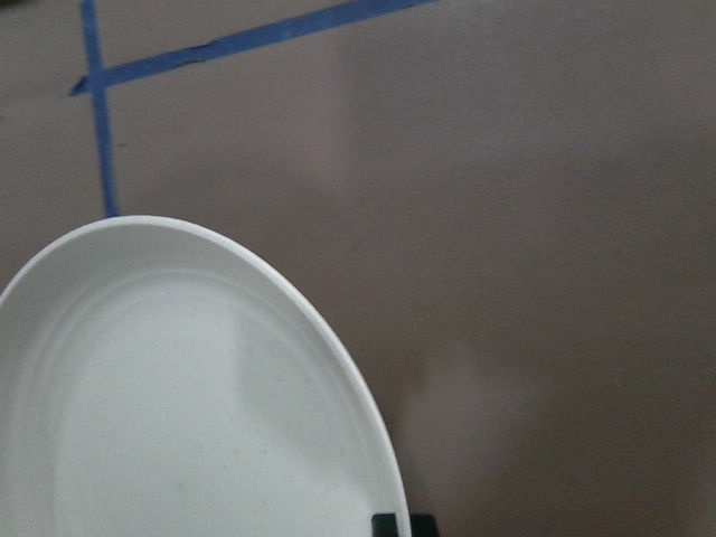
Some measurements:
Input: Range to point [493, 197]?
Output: 230 mm
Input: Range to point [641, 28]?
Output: 213 mm
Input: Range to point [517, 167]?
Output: 227 mm
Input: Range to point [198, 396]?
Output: 200 mm
